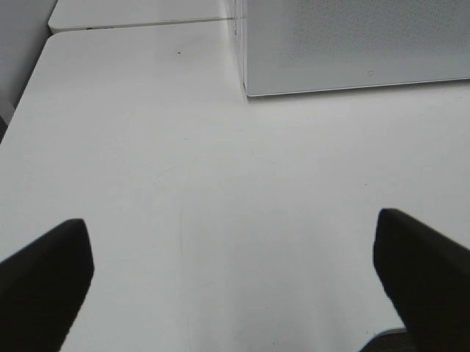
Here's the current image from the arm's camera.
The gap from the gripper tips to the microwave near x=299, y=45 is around 42.0 cm.
